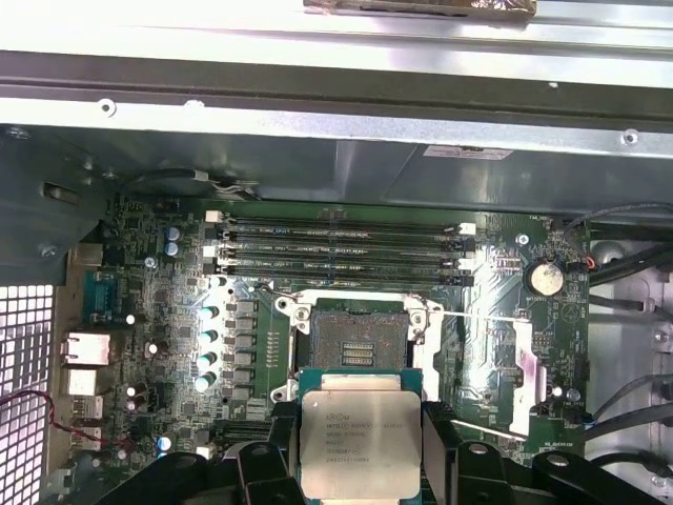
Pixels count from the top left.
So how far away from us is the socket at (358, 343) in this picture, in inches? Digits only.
10.0
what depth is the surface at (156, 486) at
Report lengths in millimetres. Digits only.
91
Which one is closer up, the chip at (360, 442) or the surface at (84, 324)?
chip at (360, 442)
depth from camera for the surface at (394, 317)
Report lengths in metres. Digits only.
0.254
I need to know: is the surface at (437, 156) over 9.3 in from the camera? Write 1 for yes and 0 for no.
0
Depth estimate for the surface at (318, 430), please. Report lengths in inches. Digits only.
5.6
